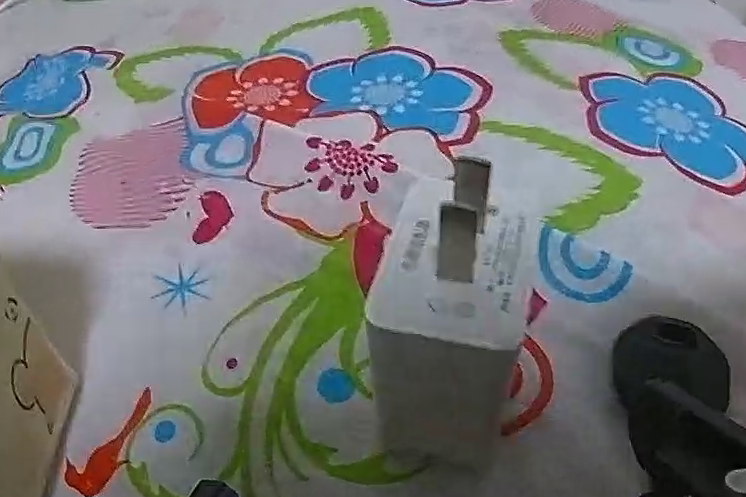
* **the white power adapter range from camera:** 4 inches
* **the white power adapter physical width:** 1 inch
